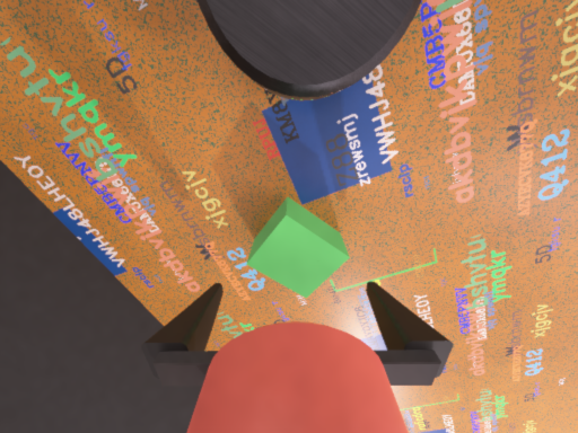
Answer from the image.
**Question:** Estimate how far from the lens the spot at (452, 204) is. In cm, please. Roughly is fine.
**Answer:** roughly 14 centimeters

**Question:** Compute the depth of the spot at (62, 335) in camera coordinates. In cm, please. Roughly is fine.
**Answer:** roughly 36 centimeters

**Question:** From where this photo was taken, how far away is the block at (297, 249)? In cm, please. Roughly is fine.
**Answer:** roughly 13 centimeters

**Question:** Taking 30 centimeters as the threshold, is the spot at (306, 183) beyond it from the camera?
**Answer:** no

